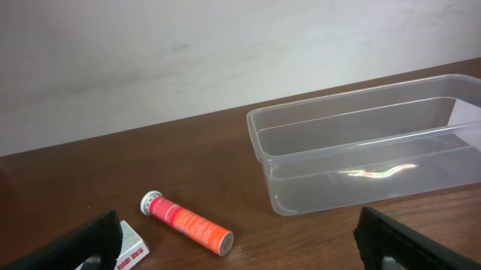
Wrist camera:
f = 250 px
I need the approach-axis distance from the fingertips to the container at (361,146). 14.6 cm
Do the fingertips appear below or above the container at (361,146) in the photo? Below
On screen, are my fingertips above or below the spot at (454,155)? Below
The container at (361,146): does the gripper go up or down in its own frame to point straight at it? Down
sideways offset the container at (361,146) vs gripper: Right 12.2 cm
